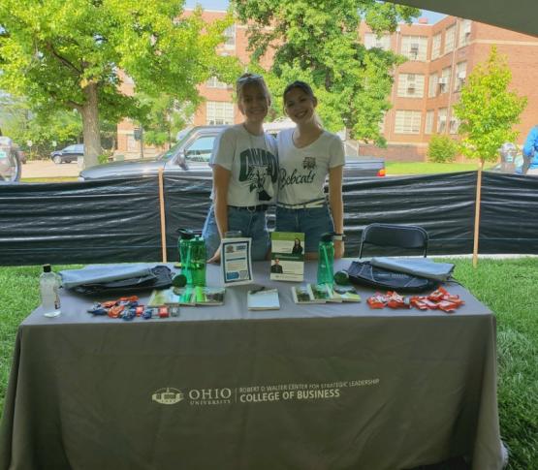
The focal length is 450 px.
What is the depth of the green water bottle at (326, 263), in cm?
179.8
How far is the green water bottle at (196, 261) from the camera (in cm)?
176.9
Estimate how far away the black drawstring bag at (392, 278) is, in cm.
182.6
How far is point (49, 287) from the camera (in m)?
1.515
